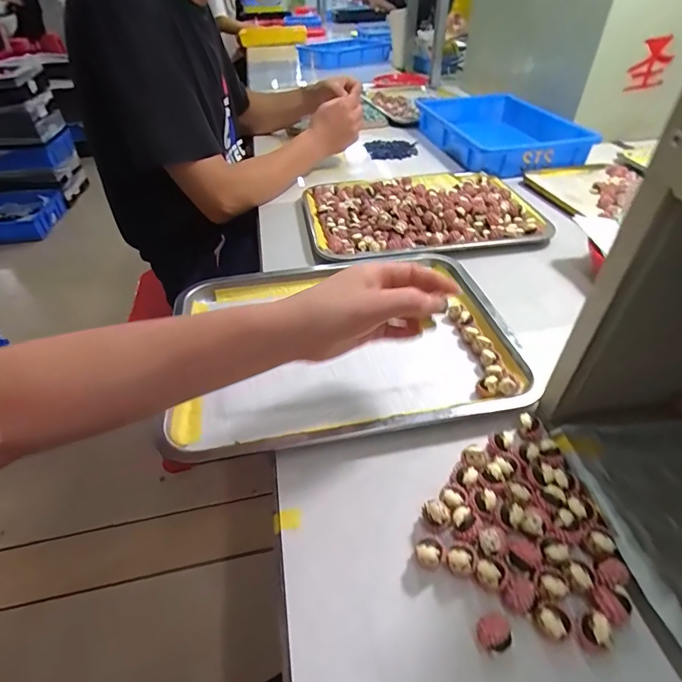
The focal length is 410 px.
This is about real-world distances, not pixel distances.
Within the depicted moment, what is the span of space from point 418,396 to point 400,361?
46 millimetres

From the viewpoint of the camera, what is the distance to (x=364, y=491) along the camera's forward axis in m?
0.318

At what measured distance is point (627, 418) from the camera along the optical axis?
346 mm

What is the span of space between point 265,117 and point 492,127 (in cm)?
58.1

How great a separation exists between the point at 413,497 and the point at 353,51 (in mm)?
2036

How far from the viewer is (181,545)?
1.071m

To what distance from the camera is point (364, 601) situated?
26.4cm

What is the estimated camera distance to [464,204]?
2.048 ft

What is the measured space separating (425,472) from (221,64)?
100.0cm

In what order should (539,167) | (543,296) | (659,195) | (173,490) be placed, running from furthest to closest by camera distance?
(173,490)
(539,167)
(543,296)
(659,195)

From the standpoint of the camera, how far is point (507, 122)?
1050 millimetres

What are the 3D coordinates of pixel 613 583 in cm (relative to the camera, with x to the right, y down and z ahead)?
(16.9, 15.0, 25.3)

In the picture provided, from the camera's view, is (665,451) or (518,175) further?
(518,175)

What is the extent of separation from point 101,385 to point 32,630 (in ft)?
3.831

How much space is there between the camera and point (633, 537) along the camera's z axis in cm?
27.3

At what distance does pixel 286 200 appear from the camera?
0.756 metres

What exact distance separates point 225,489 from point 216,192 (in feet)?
2.843

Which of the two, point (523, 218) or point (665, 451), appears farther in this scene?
point (523, 218)

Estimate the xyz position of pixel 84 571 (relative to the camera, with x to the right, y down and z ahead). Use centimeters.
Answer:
(-67.0, 60.2, 106.6)

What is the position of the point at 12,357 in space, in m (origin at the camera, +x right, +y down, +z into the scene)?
(-0.212, 0.010, 0.264)

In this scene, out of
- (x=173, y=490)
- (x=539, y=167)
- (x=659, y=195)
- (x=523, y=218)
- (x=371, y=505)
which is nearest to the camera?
(x=659, y=195)

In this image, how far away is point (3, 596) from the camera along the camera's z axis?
1.042 meters

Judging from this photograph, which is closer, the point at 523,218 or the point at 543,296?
the point at 543,296
